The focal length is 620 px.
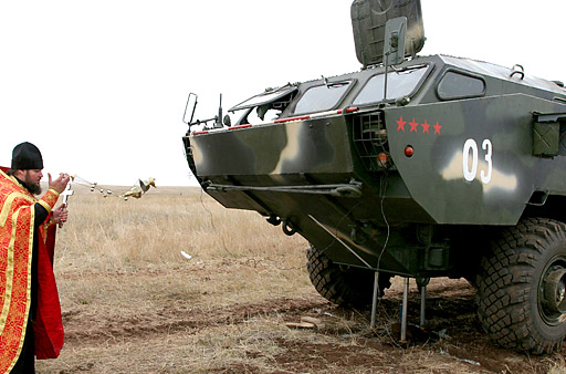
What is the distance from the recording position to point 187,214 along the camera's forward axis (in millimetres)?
14920

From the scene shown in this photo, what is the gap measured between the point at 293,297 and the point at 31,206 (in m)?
3.78

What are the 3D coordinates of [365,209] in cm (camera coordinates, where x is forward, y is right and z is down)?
(417, 56, 15)

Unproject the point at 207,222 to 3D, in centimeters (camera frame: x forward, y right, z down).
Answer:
(1217, -150, 71)

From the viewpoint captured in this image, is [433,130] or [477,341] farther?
[477,341]

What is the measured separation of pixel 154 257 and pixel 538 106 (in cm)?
616

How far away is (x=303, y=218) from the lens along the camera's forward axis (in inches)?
192

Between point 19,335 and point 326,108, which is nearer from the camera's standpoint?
point 19,335

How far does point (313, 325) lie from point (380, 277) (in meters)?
0.98

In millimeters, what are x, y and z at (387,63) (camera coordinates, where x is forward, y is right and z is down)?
(3826, 643, -759)

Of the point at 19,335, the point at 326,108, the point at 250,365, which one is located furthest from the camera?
the point at 326,108

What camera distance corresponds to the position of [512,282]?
14.6 ft

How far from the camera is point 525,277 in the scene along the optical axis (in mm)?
4451

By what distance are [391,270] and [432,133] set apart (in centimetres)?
131

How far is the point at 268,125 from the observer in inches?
165

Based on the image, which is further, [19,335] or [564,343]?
[564,343]

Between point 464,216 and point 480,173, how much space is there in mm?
318

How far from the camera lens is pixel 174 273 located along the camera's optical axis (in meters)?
8.17

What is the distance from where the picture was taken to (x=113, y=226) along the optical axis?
465 inches

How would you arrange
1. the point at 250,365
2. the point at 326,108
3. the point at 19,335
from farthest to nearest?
the point at 326,108
the point at 250,365
the point at 19,335

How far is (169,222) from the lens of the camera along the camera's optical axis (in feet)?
39.4

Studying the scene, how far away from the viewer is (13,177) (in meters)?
3.74

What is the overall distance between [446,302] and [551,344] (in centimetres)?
207
